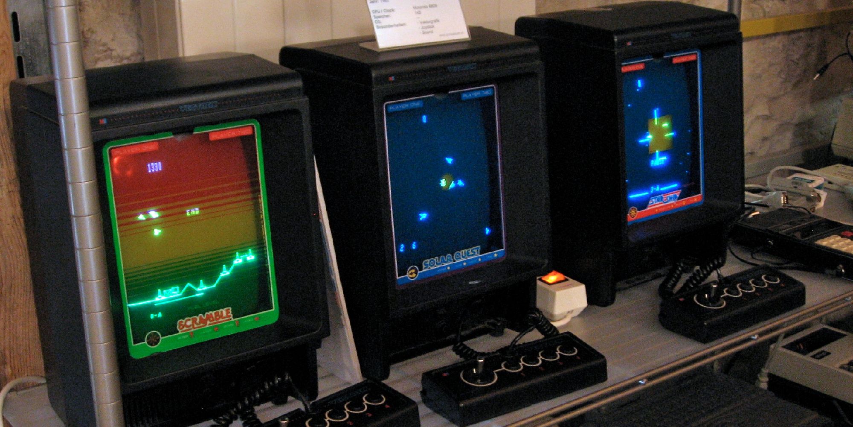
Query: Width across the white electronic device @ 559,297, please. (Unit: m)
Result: around 0.05m
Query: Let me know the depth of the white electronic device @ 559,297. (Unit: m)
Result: around 1.55m
